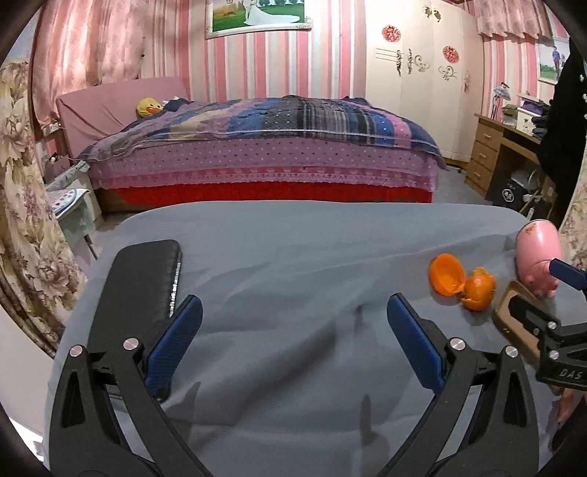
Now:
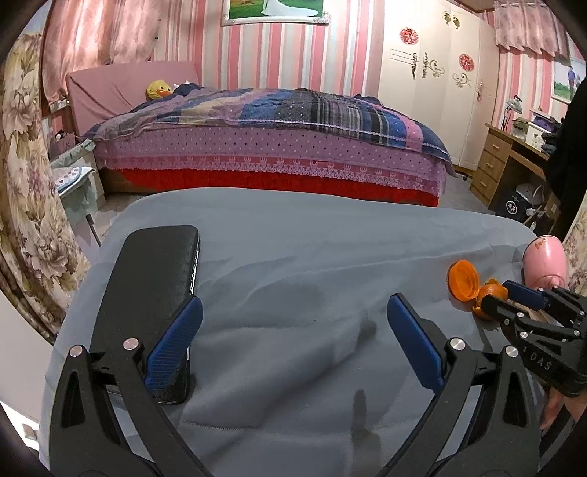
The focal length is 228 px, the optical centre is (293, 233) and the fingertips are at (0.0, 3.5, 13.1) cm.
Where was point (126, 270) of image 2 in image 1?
[119, 282]
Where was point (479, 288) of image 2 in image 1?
[465, 281]
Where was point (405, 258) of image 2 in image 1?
[384, 256]
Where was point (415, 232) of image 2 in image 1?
[398, 230]
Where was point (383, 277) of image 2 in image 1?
[360, 276]
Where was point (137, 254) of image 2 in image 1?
[128, 267]
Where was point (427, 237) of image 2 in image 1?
[409, 233]
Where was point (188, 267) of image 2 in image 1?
[170, 278]
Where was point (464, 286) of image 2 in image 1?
[448, 280]
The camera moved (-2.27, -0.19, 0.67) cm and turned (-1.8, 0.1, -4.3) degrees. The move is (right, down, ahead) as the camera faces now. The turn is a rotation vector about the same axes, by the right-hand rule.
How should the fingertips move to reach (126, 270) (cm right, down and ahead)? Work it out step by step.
Same point in image 1: (119, 282)
Lens distortion: too large to triangulate
Depth ~ 15.0 cm
Right of the camera ~ -13.9 cm
Down from the camera ~ 3.1 cm
From the fingertips = (right, down, depth) - fingertips = (-13.9, 3.1, 15.0) - (0.0, 3.5, 13.1) = (-13.9, -0.4, 1.9) cm
If I closed now, would that point be between the fingertips? no
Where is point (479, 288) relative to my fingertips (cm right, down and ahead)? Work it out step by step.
Same point in image 1: (465, 281)
Lens distortion: too large to triangulate
Depth ~ 16.0 cm
Right of the camera ~ 18.1 cm
Down from the camera ~ 5.4 cm
From the fingertips = (right, down, depth) - fingertips = (18.1, 5.4, 16.0) - (0.0, 3.5, 13.1) = (18.1, 1.9, 2.9) cm
If I closed now, would that point be between the fingertips? no
